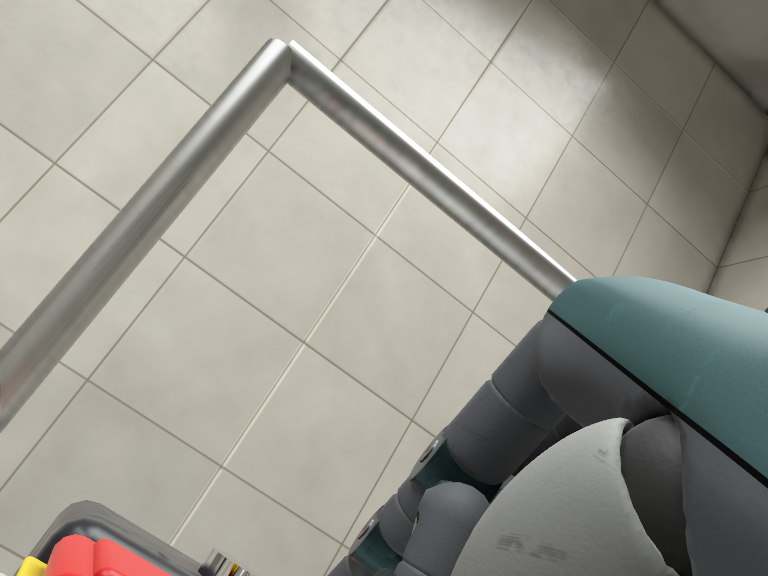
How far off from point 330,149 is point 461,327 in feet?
1.683

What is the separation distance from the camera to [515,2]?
1.809 m

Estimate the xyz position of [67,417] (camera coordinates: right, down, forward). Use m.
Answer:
(-0.578, 0.236, 1.215)

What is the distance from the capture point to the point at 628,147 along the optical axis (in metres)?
1.883

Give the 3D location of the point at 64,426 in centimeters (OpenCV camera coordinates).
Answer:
(-58.1, 25.2, 121.1)

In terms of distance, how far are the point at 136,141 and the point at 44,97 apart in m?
0.183

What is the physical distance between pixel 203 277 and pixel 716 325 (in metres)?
1.332

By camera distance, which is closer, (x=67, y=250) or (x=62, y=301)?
(x=62, y=301)

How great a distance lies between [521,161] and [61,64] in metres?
1.081

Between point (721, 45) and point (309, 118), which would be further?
point (721, 45)

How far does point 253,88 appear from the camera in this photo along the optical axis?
1.417 ft

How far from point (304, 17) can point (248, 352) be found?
31.03 inches

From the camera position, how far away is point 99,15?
1362 millimetres

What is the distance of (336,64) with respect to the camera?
155.9 cm

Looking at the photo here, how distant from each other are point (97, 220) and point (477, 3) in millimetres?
1116

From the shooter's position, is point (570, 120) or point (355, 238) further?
point (570, 120)

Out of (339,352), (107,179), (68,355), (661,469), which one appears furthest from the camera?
(339,352)

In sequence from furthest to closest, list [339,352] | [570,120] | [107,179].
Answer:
1. [570,120]
2. [339,352]
3. [107,179]

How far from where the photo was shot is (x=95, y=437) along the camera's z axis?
122.8 cm

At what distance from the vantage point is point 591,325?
11.1 cm

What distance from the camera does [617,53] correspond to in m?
1.930

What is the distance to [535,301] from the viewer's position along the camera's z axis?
5.471 ft

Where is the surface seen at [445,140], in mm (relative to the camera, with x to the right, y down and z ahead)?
(152, -364, 1643)
